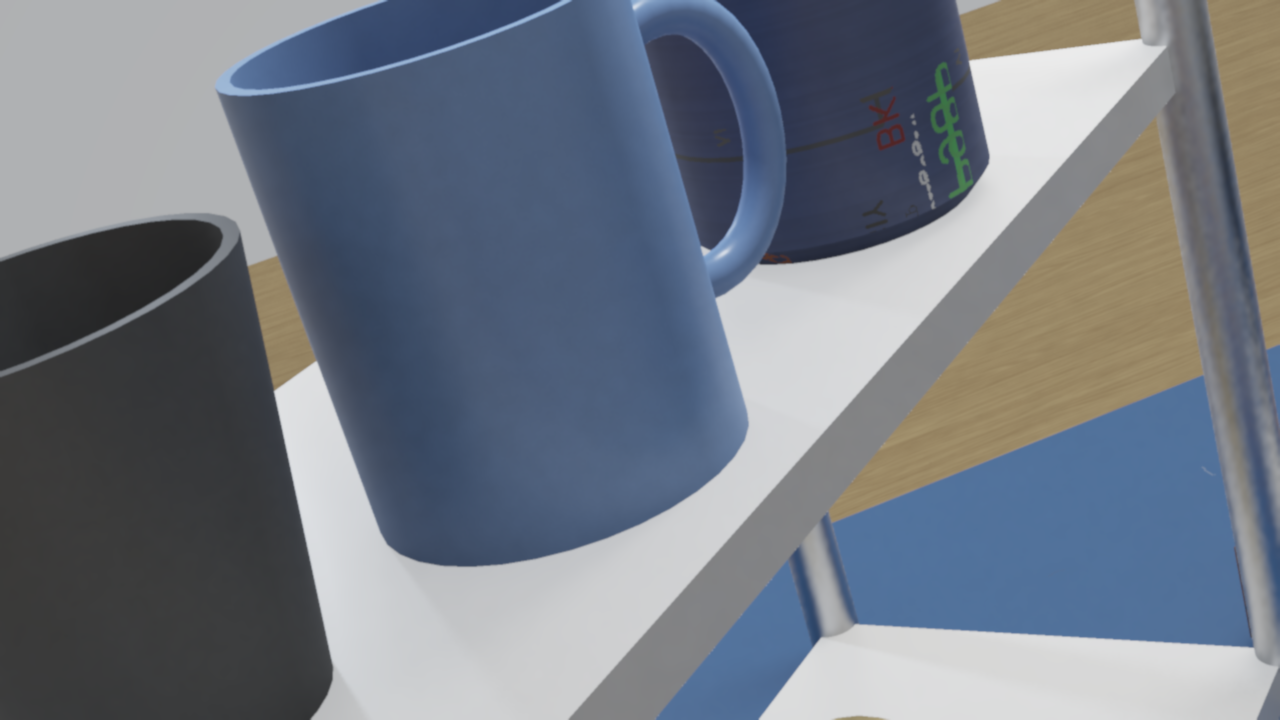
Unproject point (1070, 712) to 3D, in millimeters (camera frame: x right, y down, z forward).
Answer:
(153, 125, 667)

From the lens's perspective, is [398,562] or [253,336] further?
[398,562]

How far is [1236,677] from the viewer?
65.9 cm

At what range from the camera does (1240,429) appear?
624 millimetres

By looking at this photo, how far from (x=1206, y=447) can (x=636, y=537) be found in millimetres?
543

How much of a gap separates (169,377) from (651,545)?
0.106 metres

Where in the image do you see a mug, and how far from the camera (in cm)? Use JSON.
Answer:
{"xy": [508, 259], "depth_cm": 35.1}

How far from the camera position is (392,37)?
1.357ft

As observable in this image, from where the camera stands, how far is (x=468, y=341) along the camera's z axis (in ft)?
1.167

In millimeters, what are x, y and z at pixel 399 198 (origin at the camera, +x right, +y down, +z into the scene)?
(-44, -30, 346)

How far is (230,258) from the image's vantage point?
0.314m

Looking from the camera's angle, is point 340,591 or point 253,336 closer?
point 253,336

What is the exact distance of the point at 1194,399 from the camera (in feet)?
2.932

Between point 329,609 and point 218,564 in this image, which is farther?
point 329,609

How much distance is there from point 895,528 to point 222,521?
57.9 centimetres

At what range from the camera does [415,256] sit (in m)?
0.350

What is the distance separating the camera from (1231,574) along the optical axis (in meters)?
0.747

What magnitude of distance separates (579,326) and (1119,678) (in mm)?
388
